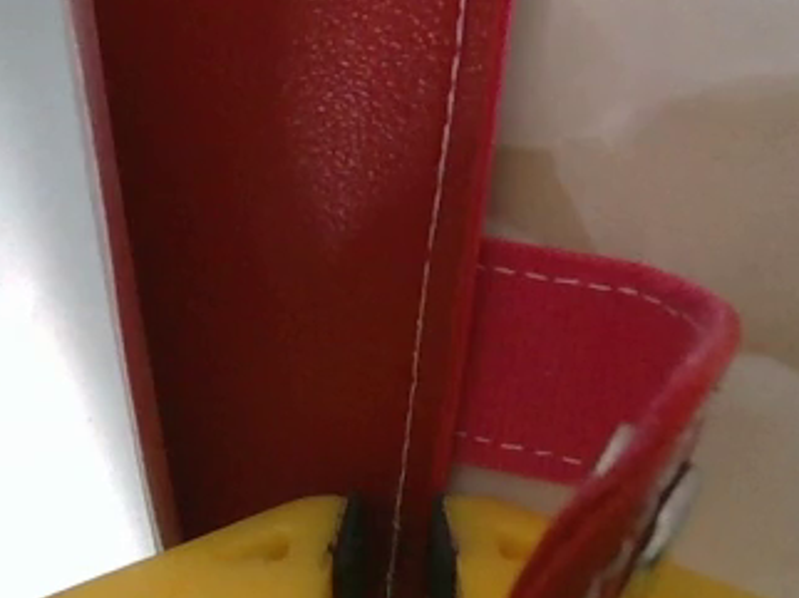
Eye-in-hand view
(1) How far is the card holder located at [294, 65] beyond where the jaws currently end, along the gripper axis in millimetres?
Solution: 15 millimetres.
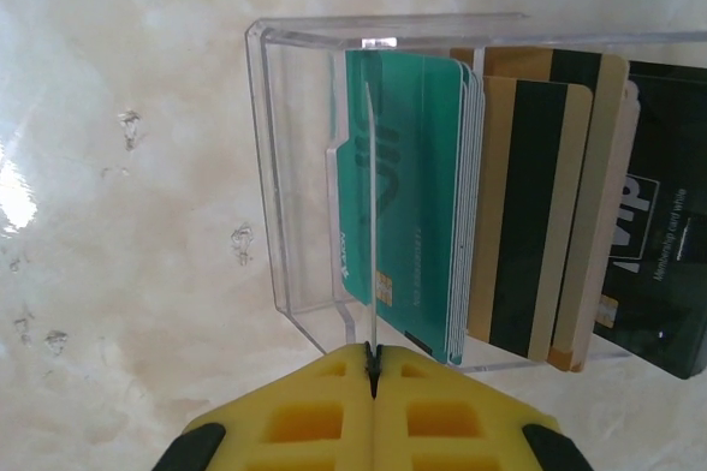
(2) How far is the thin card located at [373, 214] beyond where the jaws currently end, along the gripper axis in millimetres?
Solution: 58 millimetres.
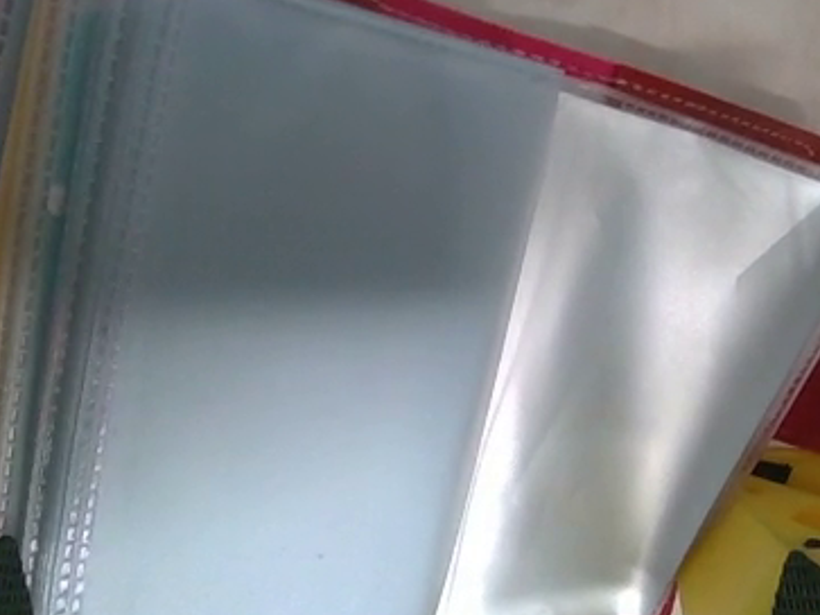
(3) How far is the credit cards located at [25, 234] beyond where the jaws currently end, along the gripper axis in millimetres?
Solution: 9 millimetres.
